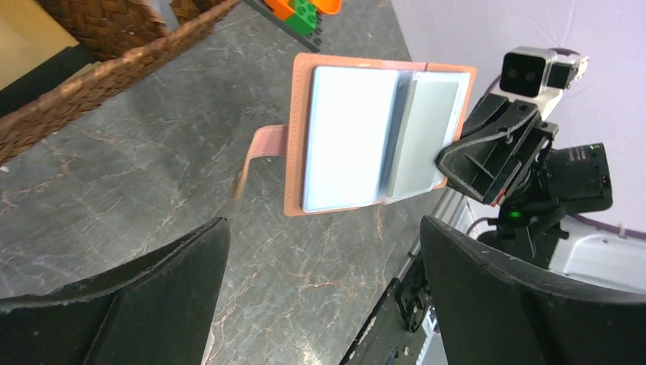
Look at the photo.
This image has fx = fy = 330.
pixel (610, 61) camera distance (centimetres): 52.8
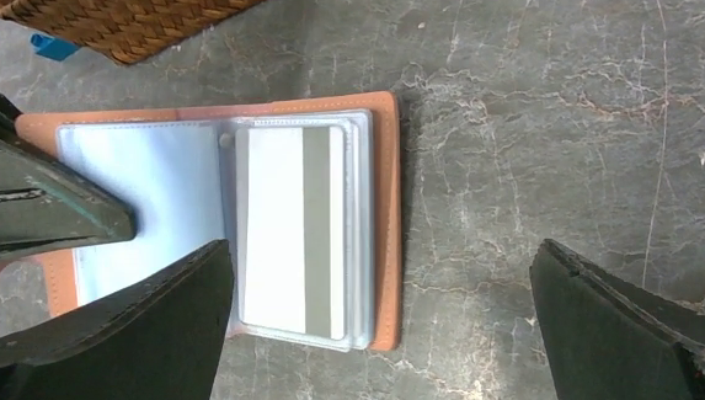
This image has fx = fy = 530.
pixel (74, 273) camera distance (centimetres): 23.0
